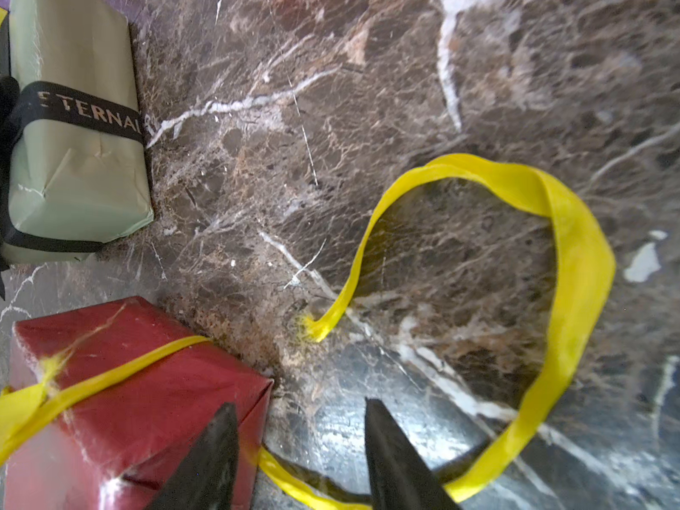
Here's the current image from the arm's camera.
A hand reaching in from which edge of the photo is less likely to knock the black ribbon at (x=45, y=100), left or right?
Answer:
right
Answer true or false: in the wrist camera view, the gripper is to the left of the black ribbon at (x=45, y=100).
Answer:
false
